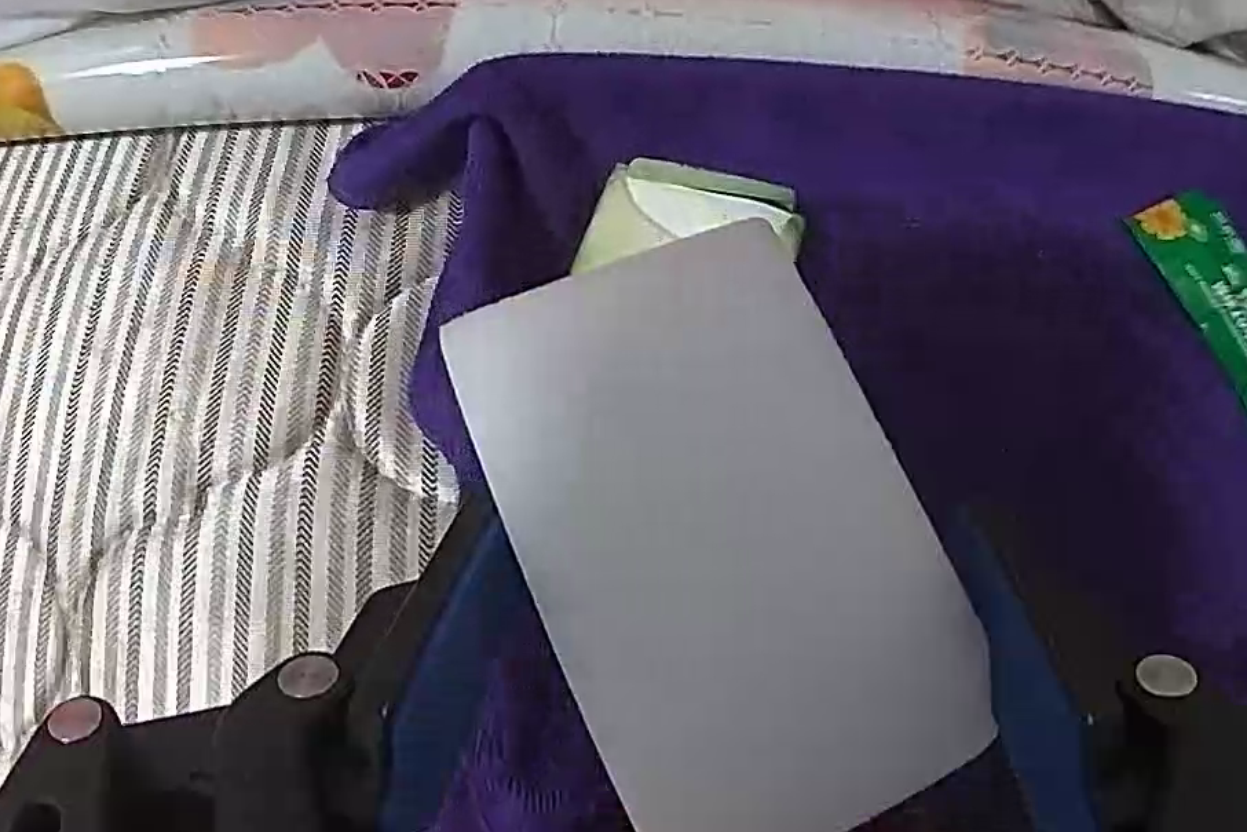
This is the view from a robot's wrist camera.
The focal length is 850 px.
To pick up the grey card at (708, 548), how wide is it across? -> 5 centimeters.
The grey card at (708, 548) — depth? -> 10 centimeters.
